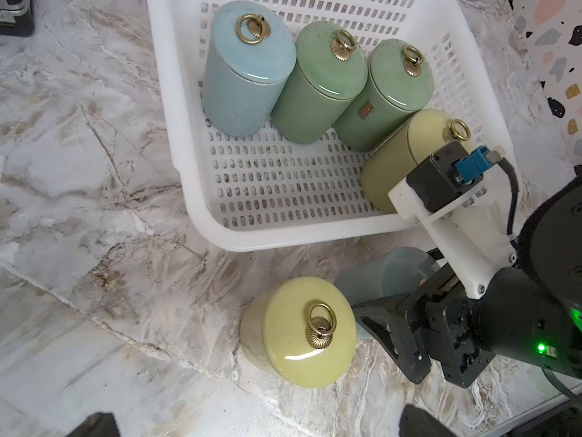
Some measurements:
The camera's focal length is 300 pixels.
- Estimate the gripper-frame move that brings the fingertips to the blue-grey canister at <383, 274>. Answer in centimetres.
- Right 10.8 centimeters, down 4.1 centimeters and forward 16.1 centimeters
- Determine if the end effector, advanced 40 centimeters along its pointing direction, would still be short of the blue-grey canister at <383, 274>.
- No
